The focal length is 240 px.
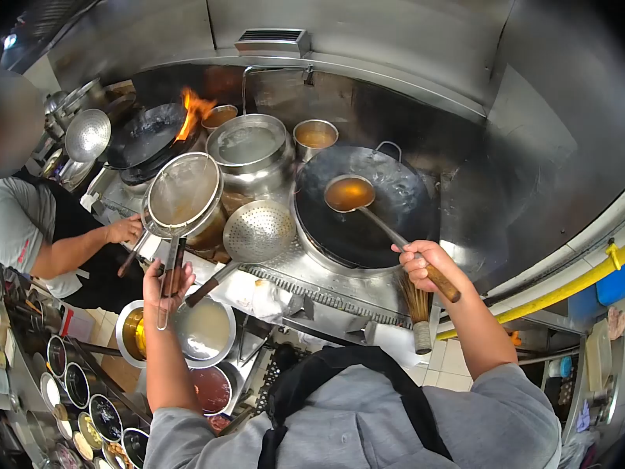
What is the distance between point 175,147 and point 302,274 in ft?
2.39

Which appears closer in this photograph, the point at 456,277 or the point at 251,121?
the point at 456,277

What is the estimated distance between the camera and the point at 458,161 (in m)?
0.79

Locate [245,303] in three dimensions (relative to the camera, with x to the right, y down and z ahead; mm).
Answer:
(-182, 188, 619)

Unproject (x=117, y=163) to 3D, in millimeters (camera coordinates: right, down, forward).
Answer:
(-884, -336, 793)

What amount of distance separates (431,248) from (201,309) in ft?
2.76

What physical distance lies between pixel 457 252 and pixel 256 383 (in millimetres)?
1193

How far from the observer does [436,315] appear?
0.63 m

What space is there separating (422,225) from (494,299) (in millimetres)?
362

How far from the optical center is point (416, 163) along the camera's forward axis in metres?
0.89

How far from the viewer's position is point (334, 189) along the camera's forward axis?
2.232 ft

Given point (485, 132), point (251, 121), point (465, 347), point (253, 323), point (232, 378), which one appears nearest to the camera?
point (465, 347)

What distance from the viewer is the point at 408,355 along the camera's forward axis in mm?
579

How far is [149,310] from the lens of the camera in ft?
1.21

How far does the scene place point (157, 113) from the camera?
0.90m

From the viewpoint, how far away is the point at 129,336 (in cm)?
67.0

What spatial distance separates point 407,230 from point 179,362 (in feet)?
2.38

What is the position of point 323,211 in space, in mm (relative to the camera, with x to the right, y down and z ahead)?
(35, -71, 732)

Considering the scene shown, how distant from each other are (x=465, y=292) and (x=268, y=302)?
46.0 centimetres

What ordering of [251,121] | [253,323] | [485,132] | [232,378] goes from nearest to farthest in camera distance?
[485,132] < [232,378] < [251,121] < [253,323]

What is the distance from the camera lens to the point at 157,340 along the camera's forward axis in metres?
0.34

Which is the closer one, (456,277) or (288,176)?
(456,277)

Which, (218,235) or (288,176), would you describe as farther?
(288,176)
